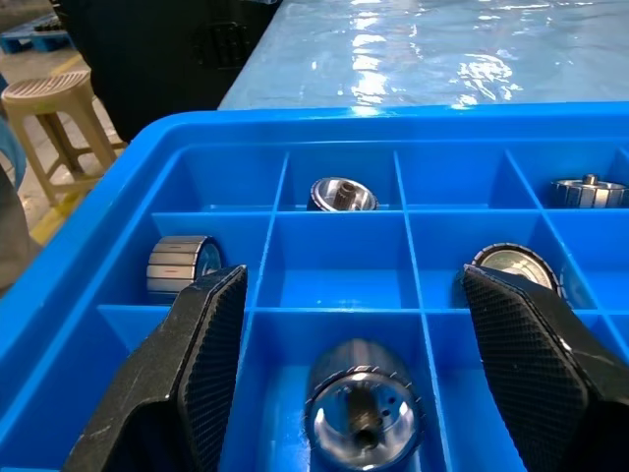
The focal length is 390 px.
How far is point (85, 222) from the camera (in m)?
0.139
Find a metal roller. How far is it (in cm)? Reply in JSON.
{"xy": [180, 260], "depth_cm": 14.7}
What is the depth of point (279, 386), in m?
0.140
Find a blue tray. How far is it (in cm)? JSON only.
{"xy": [459, 177], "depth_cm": 18.7}
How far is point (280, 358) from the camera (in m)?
0.143
